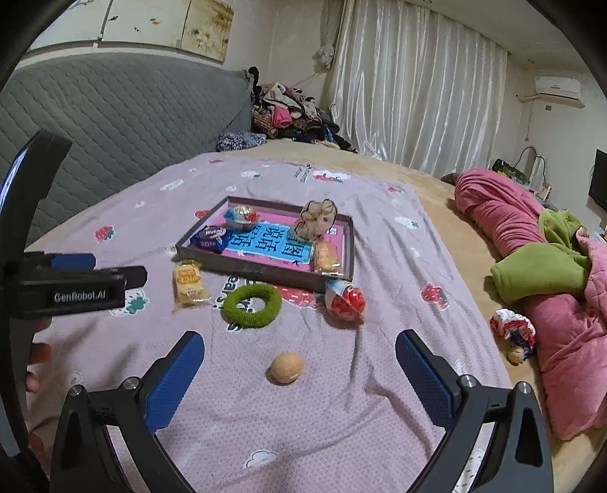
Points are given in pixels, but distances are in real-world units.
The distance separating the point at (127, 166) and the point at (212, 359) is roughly eighty-three centimetres.
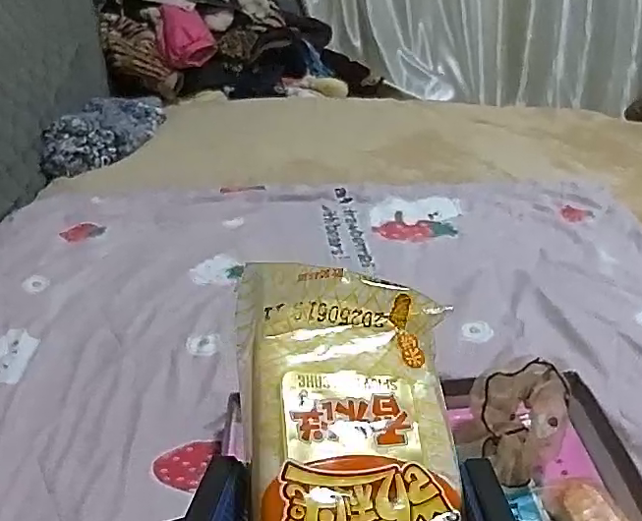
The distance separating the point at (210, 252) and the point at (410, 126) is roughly seventy-seven centimetres.
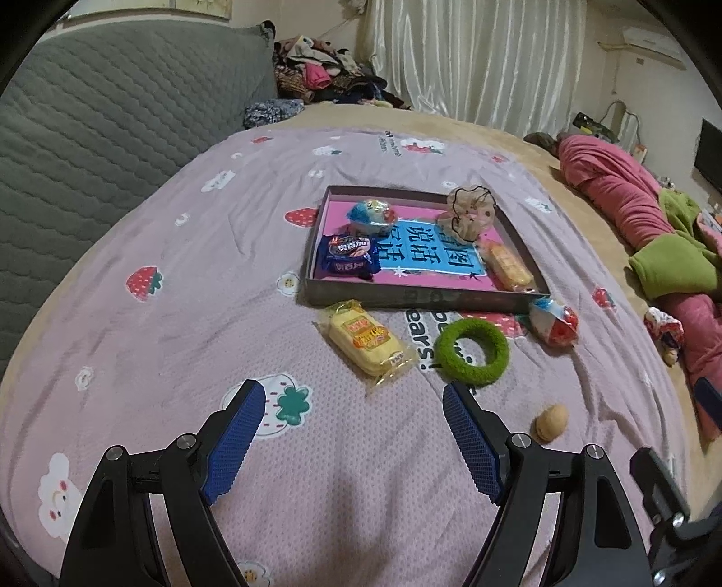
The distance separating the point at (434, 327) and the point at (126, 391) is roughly thirty-four centimetres.
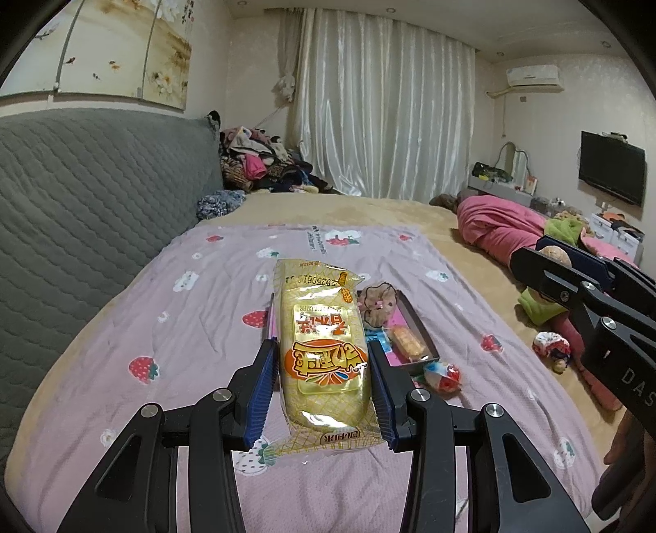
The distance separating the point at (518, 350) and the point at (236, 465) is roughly fifty-nine centimetres.
